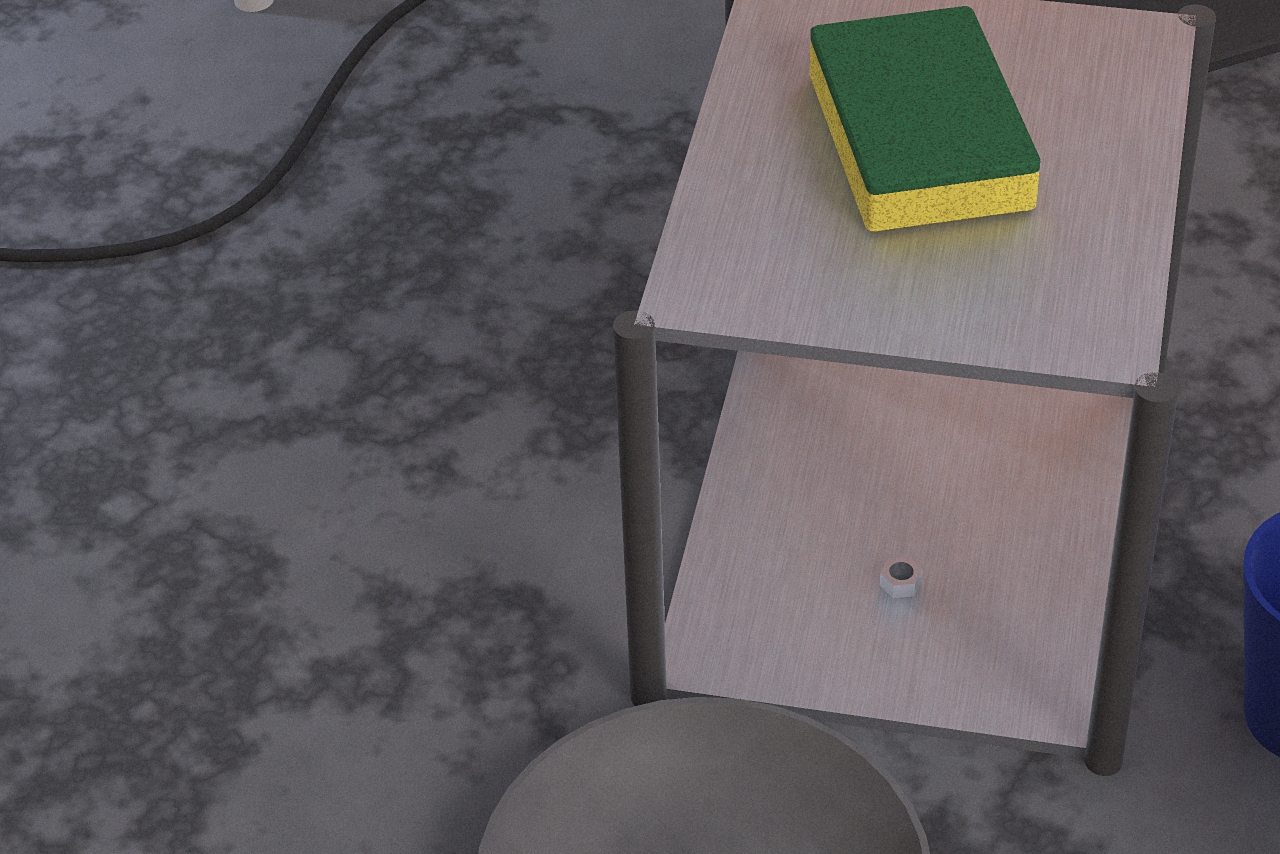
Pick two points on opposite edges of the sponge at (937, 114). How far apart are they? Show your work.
Real span ≈ 7.2 cm
Opposite edges: (830, 130), (1015, 104)
Span in pixels = √((1015 - 830)² + (130 - 104)²) = 187 px
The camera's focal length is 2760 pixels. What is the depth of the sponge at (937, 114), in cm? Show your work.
Depth = focal length × real span / span in pixels = 2760 × 7.2 / 187 = 106.3 cm
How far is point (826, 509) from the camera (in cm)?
123.5
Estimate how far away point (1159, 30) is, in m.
1.140
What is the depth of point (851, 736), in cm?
115.1
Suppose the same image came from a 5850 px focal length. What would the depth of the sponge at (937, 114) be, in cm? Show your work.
Depth = focal length × real span / span in pixels = 5850 × 7.2 / 187 = 225.2 cm
